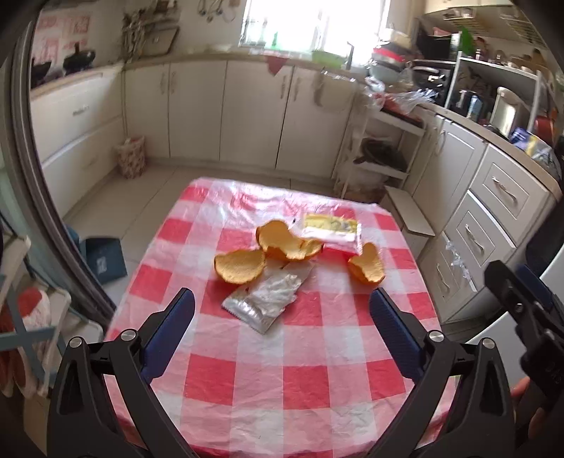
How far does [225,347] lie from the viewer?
0.743 ft

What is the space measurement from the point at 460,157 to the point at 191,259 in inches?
41.02

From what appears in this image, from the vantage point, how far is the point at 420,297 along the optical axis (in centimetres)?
32.4

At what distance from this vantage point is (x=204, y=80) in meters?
0.99

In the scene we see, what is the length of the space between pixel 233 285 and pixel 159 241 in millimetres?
152

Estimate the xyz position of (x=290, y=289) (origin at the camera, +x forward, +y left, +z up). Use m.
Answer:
(0.290, -0.014, -0.084)

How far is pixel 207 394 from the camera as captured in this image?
176 millimetres

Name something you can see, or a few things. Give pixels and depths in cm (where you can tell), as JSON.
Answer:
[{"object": "crumpled silver wrapper", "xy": [270, 299], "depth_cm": 27.5}, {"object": "yellow-and-clear packet", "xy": [331, 228]}, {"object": "tabletop", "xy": [282, 381], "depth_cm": 20.6}]

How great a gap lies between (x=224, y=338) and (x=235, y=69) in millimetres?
1266

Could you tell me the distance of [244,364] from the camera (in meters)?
0.21

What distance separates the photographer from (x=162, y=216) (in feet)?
3.27

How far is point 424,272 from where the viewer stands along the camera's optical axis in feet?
2.80

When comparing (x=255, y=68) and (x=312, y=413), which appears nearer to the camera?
(x=312, y=413)

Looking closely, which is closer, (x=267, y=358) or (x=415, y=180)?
(x=267, y=358)

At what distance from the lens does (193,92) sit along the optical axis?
1031mm

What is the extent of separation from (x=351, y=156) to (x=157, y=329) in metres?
1.20

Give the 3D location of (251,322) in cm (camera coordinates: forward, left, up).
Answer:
(25.9, 3.8, -12.0)

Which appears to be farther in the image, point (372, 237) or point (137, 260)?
point (137, 260)
